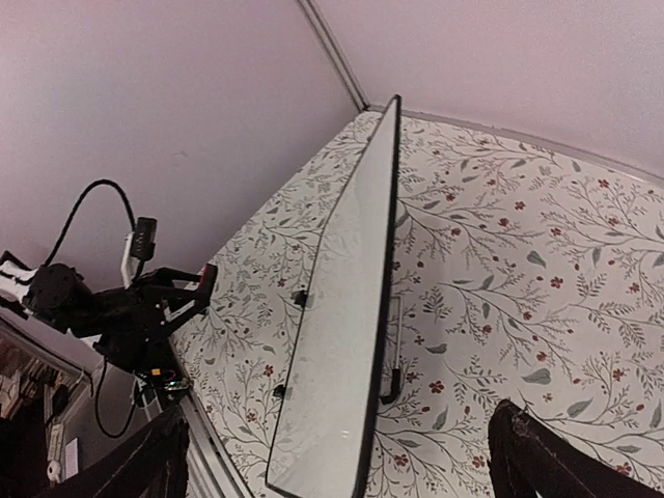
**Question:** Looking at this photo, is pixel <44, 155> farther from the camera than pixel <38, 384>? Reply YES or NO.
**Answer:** NO

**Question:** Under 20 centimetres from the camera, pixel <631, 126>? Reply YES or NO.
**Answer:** NO

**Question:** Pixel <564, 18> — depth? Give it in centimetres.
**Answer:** 34.0

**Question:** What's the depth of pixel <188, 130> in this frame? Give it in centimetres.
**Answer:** 68.8

